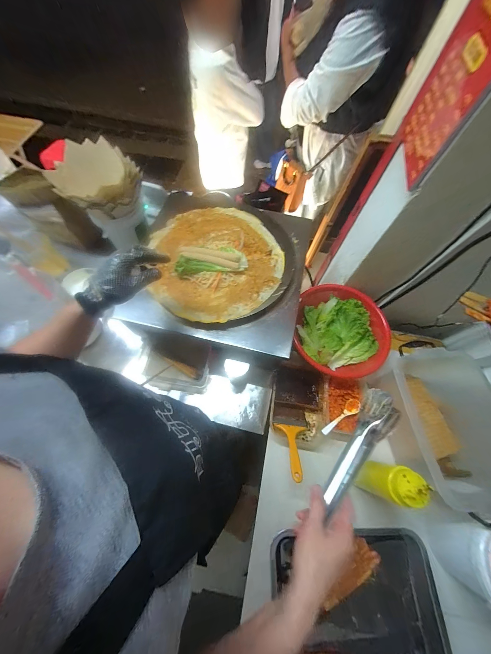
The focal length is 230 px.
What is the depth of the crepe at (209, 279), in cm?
59.3
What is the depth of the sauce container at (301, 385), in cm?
66.3
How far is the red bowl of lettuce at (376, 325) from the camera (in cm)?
69.6
